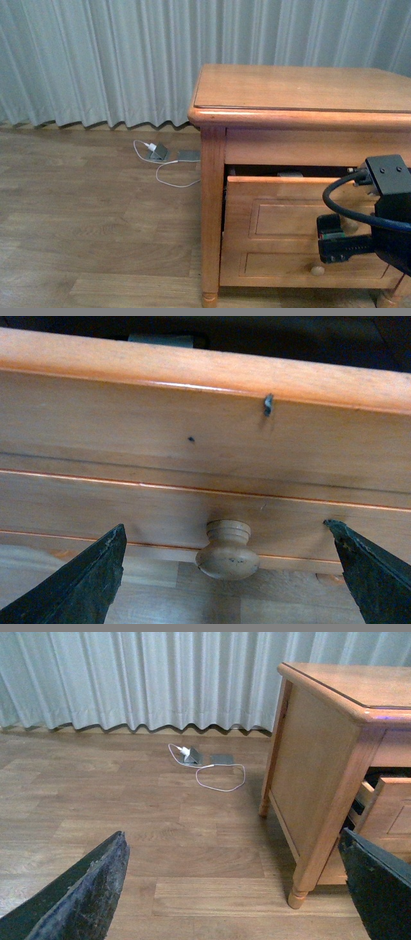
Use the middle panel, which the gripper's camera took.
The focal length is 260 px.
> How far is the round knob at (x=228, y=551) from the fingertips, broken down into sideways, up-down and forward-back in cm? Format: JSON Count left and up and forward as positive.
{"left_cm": 0.0, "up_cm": 0.0, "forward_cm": -1.0}
